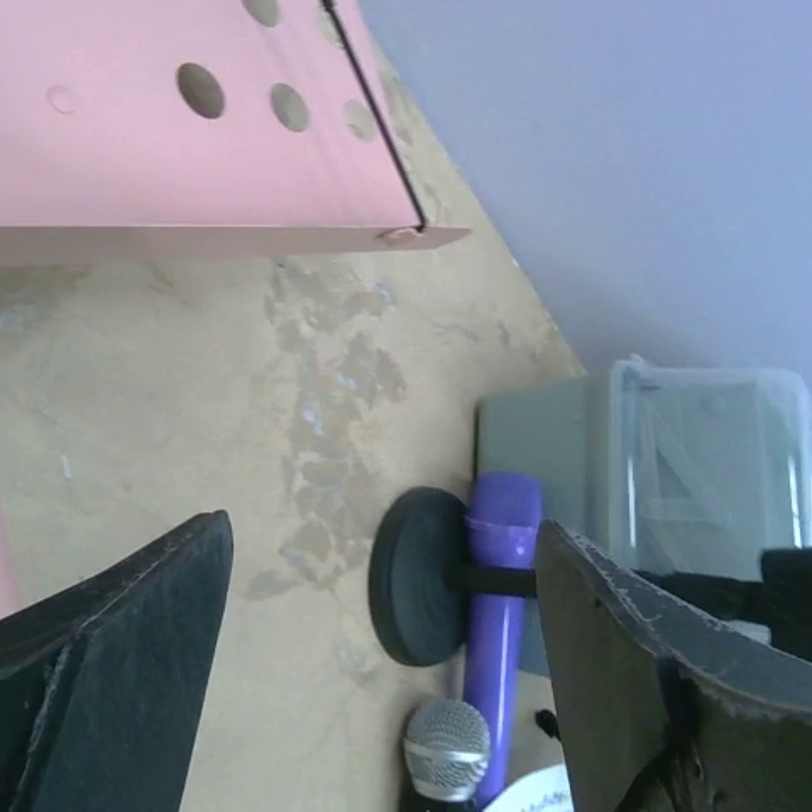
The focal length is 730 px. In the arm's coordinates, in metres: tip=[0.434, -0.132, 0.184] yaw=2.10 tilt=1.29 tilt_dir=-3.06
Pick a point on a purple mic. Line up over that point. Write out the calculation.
Purple mic: at (506, 503)
Going straight down, the gripper lands at: (18, 536)
Error right in the picture ≈ 0.285 m
Error up in the picture ≈ 0.029 m
Picture right, in the arm's axes = (cos(yaw), sin(yaw)) = (cos(2.10), sin(2.10)) = (-0.505, 0.863)
Picture up, in the arm's axes = (-sin(yaw), cos(yaw)) = (-0.863, -0.505)
Move = error right × picture right + error up × picture up = 0.285 × (-0.505, 0.863) + 0.029 × (-0.863, -0.505) = (-0.169, 0.231) m
New position = tip + move = (0.434, -0.132) + (-0.169, 0.231) = (0.265, 0.099) m
Distance to move = √((-0.169)² + 0.231²) = 0.286 m
Already lined up (within 0.02 m)? 0.286 ≥ 0.02, so no
